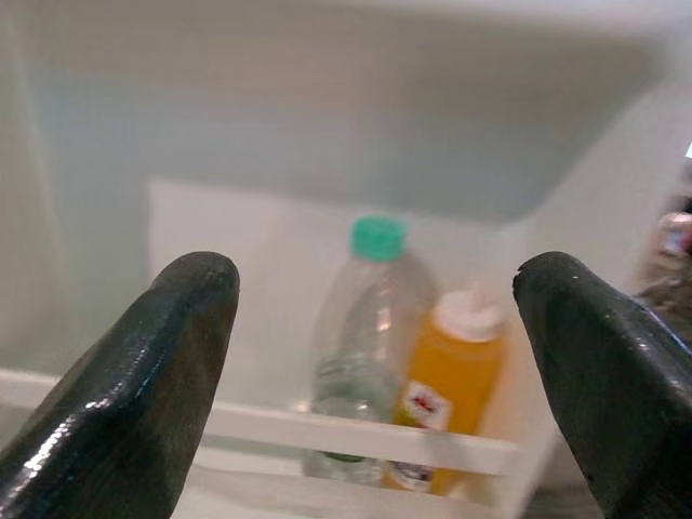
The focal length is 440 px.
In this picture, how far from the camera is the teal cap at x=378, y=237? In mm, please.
253 mm
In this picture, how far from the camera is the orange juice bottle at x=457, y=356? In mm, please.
245 mm
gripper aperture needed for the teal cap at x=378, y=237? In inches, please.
1.2 in
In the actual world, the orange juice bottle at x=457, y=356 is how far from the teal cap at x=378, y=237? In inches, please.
3.2 in
